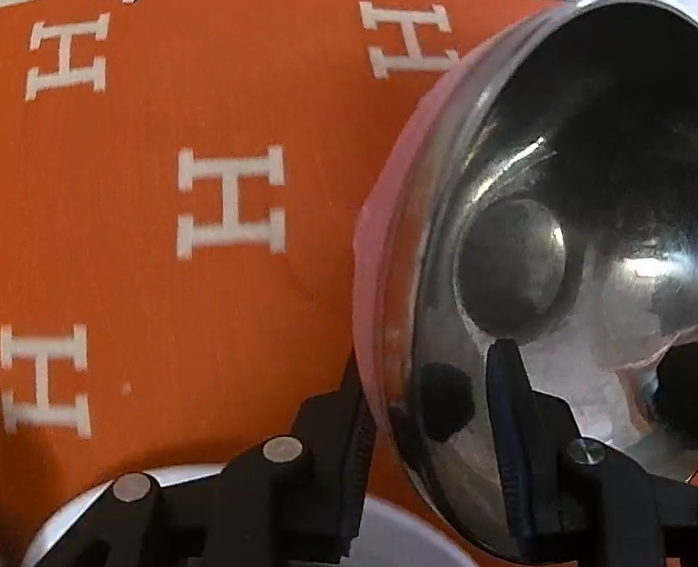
Estimate the distance that separates the surface at <445, 7> and the surface at <332, 252>. (Unit: inches)
=> approx. 6 in
Estimate the distance that separates the surface at <551, 483> and the surface at <162, 110>. (Unit: inches)
=> approx. 8 in
Estimate the distance that separates the surface at <292, 376> and the surface at <39, 181>. (Unit: inches)
=> approx. 6 in
camera to the surface at <292, 376> distance pls
(Unit: inches)
=> approx. 8 in
what is distance of the surface at <162, 110> to the camera
(Unit: inches)
=> approx. 8 in
Depth of the surface at <332, 252> from the viewer (inches)?
=> approx. 8 in
Quick one: depth of the surface at <103, 325> (inches)?
=> approx. 7 in
Can you tell if the surface at <39, 181> is more than 3 in away from the camera?
=> yep
